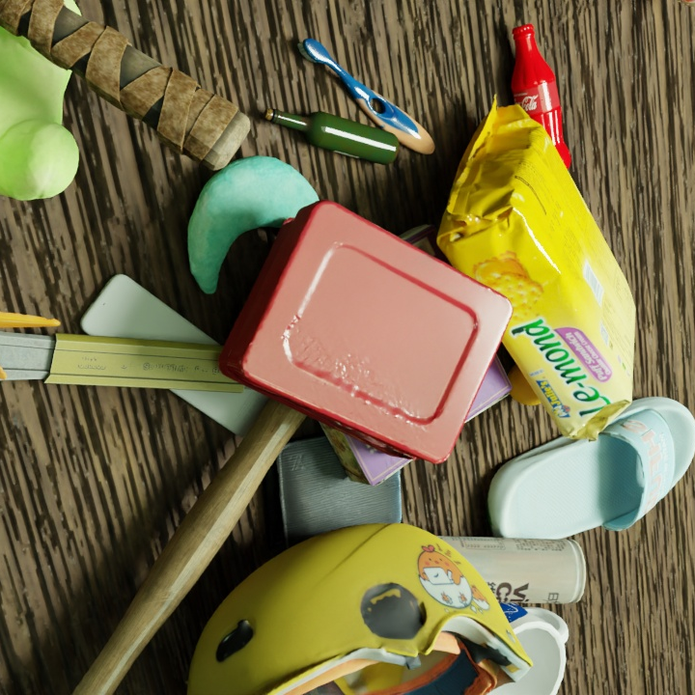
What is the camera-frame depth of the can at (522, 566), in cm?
73.9
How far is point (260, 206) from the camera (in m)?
0.59
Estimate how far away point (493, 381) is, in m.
0.64
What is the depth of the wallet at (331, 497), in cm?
68.2
